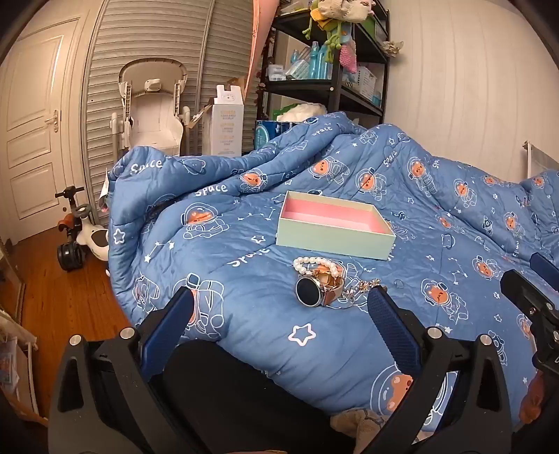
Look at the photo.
**Question:** How long would a straight line from the spot at (397, 85) to the spot at (409, 306) be (mm)? Return JSON.
**Answer:** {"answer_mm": 1604}

**Question:** Distance of the spot at (305, 324) relative to the spot at (188, 74) (mm)? Return JSON.
**Answer:** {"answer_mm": 1679}

**Question:** the camera and the spot at (188, 74) more than 700 mm apart? Return JSON.
**Answer:** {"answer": true}

**Question:** What distance separates the spot at (324, 59) from the spot at (261, 354) (mm)? Return JSON.
**Answer:** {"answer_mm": 1070}

**Question:** Please identify which of the spot at (299, 58) and the spot at (261, 354) is nearest the camera. Return JSON.
**Answer:** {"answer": "spot at (261, 354)"}

**Question:** Find the depth of the spot at (397, 85). Report lengths in mm. Return JSON.
**Answer:** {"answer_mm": 1141}

**Question:** What distance separates the spot at (409, 306) from the camera (mm)? Return JSON.
**Answer:** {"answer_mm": 238}

